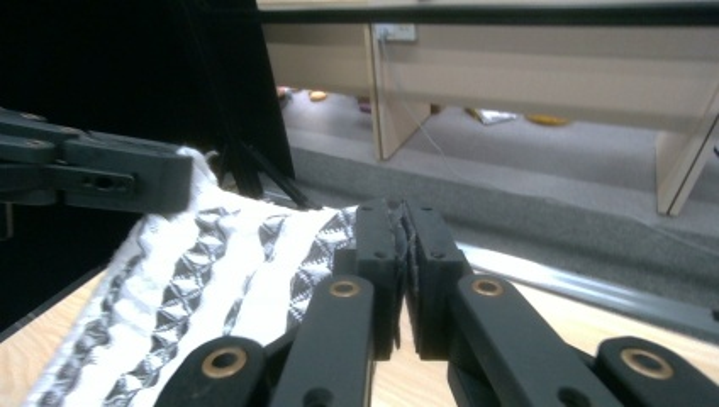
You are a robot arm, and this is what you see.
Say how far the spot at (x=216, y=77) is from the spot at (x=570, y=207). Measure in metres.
1.40
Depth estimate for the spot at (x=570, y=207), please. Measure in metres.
1.41
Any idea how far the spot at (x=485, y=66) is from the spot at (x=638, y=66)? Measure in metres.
0.45
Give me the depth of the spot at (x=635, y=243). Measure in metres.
1.24
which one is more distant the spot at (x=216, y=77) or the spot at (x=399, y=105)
spot at (x=399, y=105)
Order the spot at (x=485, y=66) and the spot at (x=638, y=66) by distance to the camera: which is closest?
spot at (x=638, y=66)
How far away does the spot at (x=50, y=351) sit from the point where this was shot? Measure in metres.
0.41
